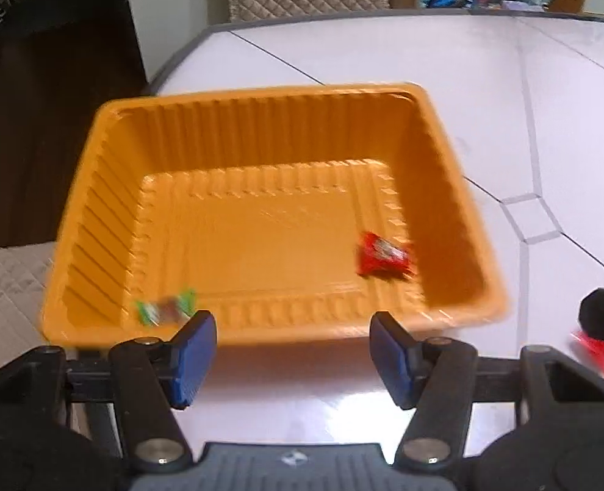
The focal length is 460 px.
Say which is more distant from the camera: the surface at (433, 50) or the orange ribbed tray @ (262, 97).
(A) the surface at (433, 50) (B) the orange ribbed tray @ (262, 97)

(A) the surface at (433, 50)

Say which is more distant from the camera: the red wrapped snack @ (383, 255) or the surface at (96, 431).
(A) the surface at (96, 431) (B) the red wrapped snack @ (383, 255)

(B) the red wrapped snack @ (383, 255)

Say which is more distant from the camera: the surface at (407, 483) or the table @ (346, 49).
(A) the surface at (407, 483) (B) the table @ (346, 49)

(B) the table @ (346, 49)

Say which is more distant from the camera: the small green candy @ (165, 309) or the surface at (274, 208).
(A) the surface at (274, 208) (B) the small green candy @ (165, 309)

(A) the surface at (274, 208)

